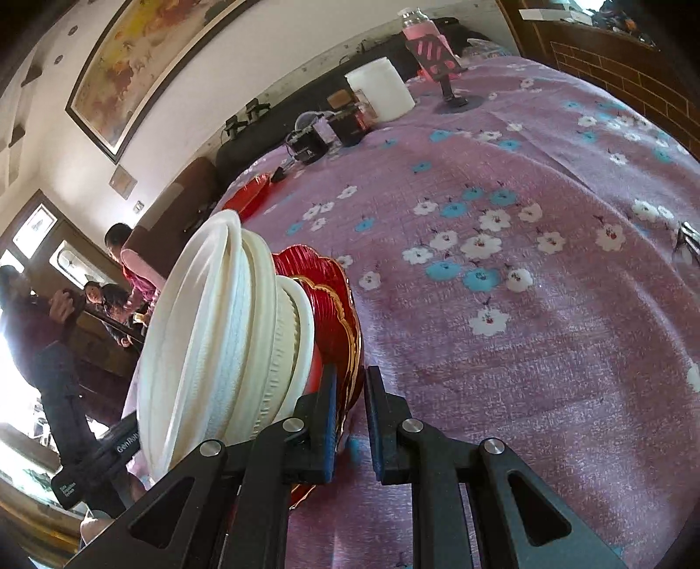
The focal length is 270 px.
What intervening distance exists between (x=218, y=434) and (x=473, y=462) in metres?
0.083

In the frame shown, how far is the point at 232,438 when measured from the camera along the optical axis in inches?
3.23

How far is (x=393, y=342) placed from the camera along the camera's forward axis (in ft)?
0.533

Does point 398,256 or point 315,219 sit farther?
point 315,219

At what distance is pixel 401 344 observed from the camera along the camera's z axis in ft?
0.520

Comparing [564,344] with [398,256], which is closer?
[564,344]

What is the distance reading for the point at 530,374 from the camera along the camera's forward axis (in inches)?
4.23

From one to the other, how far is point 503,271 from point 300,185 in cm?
33.7

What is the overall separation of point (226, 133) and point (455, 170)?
1871mm

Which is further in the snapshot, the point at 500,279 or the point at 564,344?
the point at 500,279

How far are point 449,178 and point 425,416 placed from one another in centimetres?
20.5

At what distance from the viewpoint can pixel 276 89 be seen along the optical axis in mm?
1271

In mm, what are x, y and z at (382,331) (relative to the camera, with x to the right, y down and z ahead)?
(24, 19, 171)

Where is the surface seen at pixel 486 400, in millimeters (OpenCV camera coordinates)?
(70, 49, 114)

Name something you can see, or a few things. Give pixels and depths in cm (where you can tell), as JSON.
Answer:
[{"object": "phone stand", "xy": [442, 61]}, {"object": "white bowls", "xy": [210, 342], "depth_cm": 8.0}, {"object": "red plates", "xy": [341, 315], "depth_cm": 12.7}]

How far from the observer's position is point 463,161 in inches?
8.28

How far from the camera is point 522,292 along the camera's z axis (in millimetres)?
131

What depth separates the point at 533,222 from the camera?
14.8 cm
